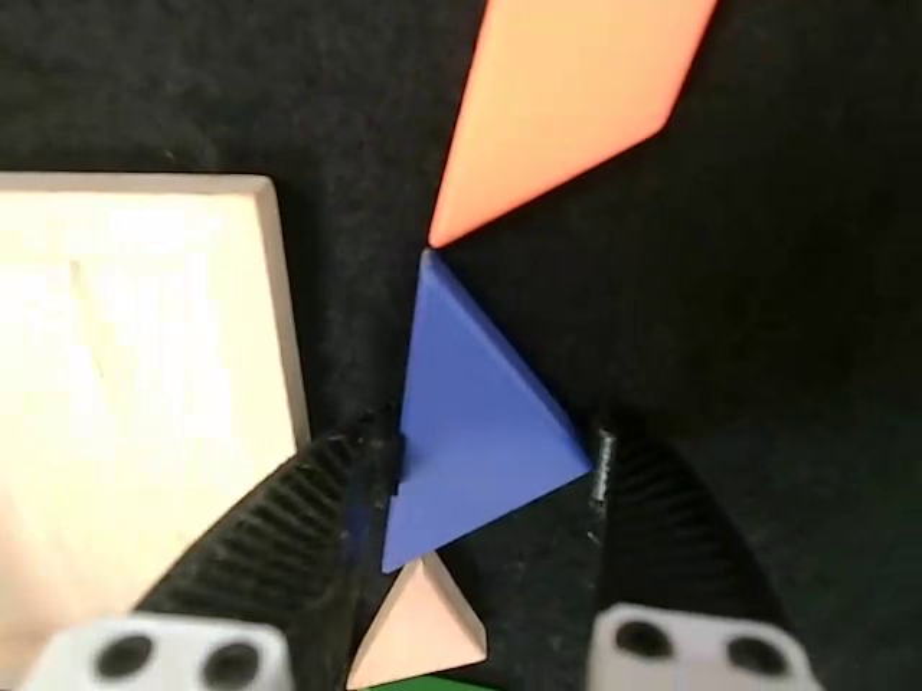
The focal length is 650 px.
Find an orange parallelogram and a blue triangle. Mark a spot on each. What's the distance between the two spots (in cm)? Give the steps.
Orange parallelogram: at (576, 101), depth: about 9.1 cm
Blue triangle: at (476, 411), depth: about 12.1 cm
Offset in the image plane: about 4.8 cm
Depth offset = 12.1 - 9.1 = 3.0 cm
Straight-line distance = sqrt(offset in the image plane^2 + depth offset^2) = sqrt(4.8^2 + 3.0^2) = 5.7 cm
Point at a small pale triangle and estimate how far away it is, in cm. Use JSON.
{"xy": [418, 634], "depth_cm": 15.2}
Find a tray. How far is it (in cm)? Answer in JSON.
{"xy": [281, 317], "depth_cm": 11.4}
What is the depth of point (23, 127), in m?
0.105
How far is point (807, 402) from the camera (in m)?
0.127
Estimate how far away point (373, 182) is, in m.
0.107
